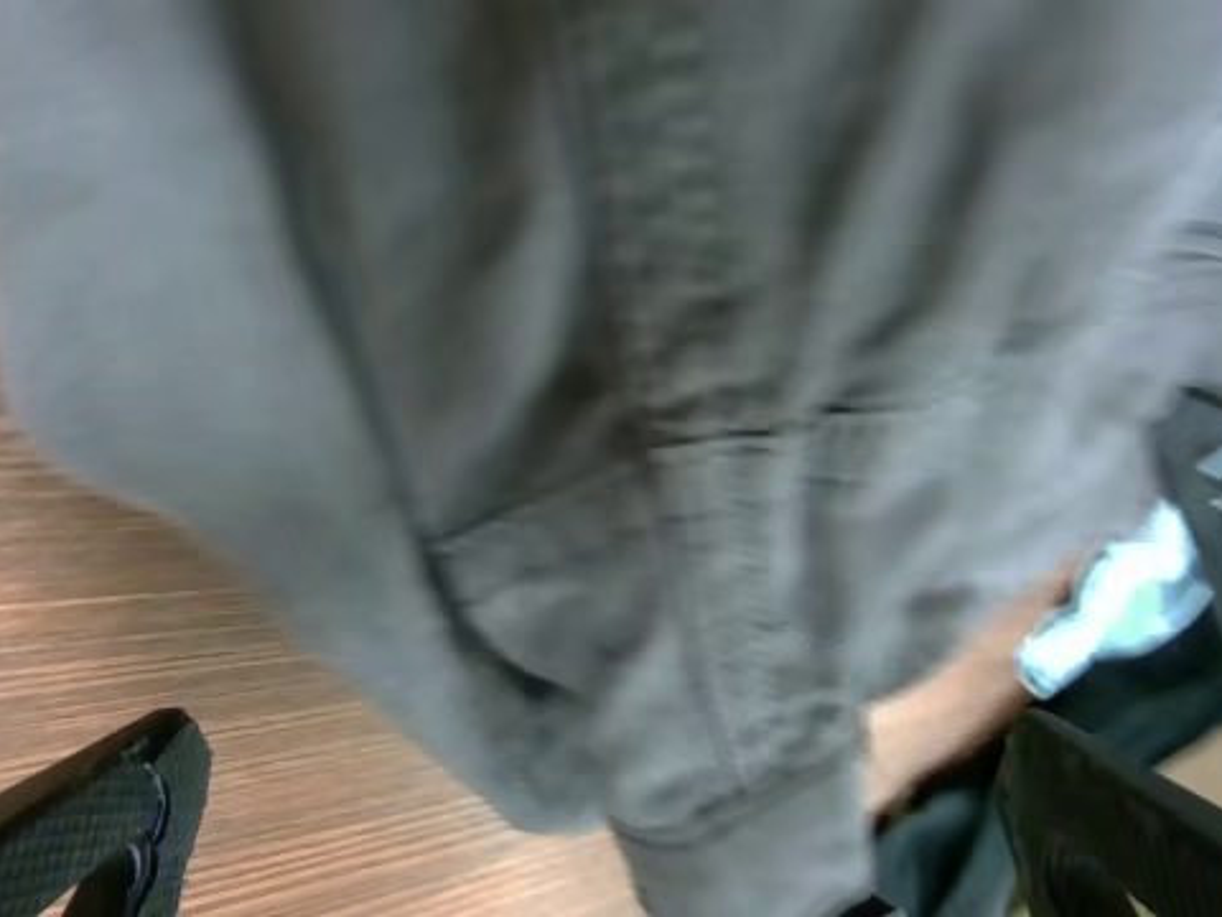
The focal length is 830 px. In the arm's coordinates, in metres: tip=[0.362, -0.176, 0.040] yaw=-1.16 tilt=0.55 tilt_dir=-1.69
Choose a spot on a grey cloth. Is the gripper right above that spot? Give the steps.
Grey cloth: pixel (632, 329)
Going straight down, the gripper lands at: (451, 488)
Error right in the image ≈ 0.031 m
Error up in the image ≈ 0.020 m
Image right, in the arm's axes = (cos(yaw), sin(yaw)) = (cos(-1.16), sin(-1.16)) = (0.399, -0.917)
Image up, in the arm's axes = (-sin(yaw), cos(yaw)) = (0.917, 0.399)
Move = error right × image right + error up × image up = 0.031 × (0.399, -0.917) + 0.020 × (0.917, 0.399) = (0.031, -0.020) m
Target = tip + move = (0.362, -0.176) + (0.031, -0.020) = (0.393, -0.196) m
Length of the move = √(0.031² + (-0.020)²) = 0.037 m
Lined up (within 0.02 m)? 0.037 ≥ 0.02, so no
